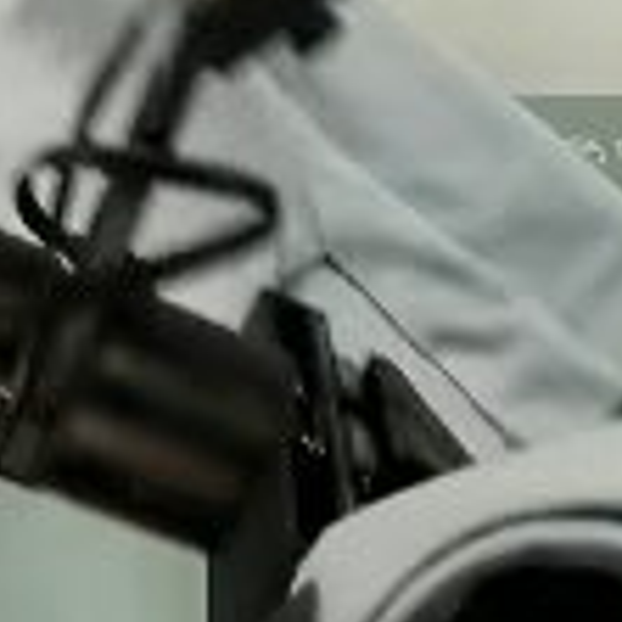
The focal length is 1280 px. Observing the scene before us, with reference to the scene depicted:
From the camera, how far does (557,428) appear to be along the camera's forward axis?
0.41 metres

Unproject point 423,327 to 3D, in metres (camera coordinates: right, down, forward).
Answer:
(0.037, 0.006, 0.421)

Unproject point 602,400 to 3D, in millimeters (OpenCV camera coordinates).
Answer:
(93, 29, 406)

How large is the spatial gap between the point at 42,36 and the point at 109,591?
0.716 feet

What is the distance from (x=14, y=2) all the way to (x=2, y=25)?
0.033 ft

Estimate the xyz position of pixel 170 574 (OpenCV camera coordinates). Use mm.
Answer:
(-54, 102, 495)

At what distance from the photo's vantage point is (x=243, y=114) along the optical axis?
42.3cm

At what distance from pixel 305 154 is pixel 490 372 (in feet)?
0.31

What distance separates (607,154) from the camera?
43.0cm

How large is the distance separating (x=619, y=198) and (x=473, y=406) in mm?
82

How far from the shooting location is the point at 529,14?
447 mm

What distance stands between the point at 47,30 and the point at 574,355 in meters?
0.24

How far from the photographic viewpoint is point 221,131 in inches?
16.63

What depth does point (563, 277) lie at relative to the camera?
0.41 m

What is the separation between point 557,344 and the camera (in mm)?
412

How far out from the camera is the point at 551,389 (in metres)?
0.41

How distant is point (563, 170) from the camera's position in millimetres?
417
